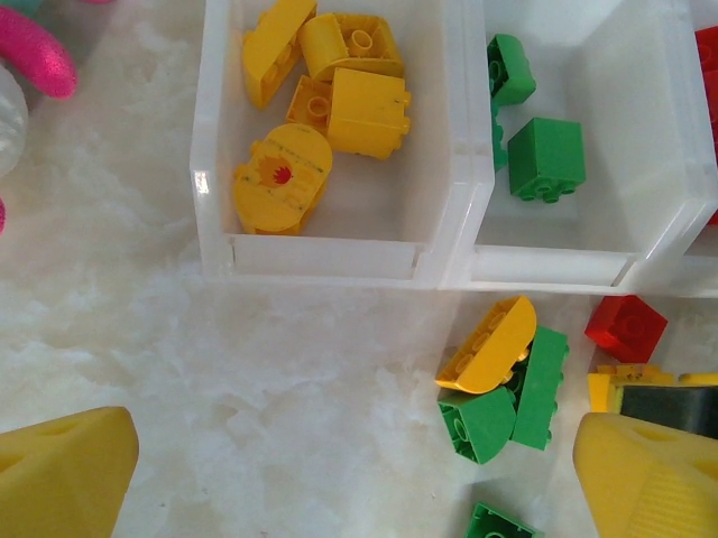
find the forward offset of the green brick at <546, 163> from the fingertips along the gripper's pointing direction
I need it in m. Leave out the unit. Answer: 0.19
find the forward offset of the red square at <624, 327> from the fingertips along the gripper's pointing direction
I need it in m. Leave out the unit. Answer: 0.15
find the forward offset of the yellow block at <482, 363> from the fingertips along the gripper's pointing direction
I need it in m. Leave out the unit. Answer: 0.12
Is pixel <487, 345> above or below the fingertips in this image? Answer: Above.
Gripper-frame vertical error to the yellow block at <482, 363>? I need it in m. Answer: down: 0.07
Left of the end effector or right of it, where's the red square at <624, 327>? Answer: right
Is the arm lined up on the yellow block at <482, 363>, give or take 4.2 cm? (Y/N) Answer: N.
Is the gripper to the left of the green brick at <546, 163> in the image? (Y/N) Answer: Y.
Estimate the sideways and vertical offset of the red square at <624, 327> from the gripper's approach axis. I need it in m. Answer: right: 0.16, down: 0.07
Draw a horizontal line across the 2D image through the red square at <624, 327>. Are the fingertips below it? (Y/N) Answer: Y.
